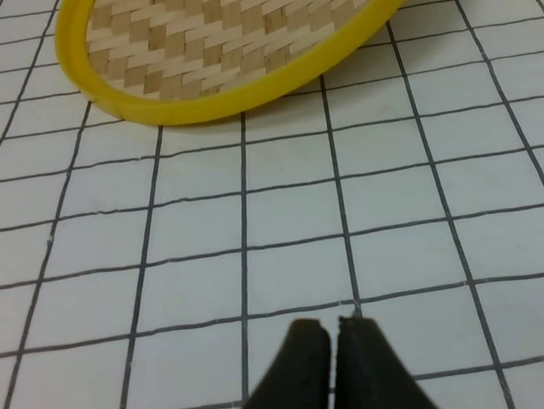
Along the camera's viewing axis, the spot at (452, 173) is 34.6 centimeters out.
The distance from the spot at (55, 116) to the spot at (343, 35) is 18.4 centimeters.
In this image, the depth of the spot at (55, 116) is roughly 44.0 centimeters.
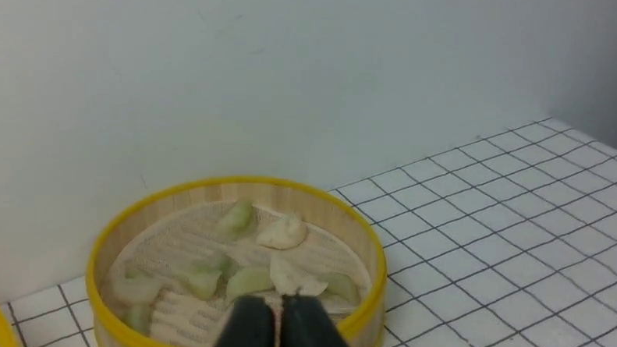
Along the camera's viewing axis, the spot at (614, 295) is 69.6 centimeters out.
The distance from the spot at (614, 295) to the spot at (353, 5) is 38.0 centimeters.
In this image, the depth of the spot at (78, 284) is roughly 67.7 centimeters.
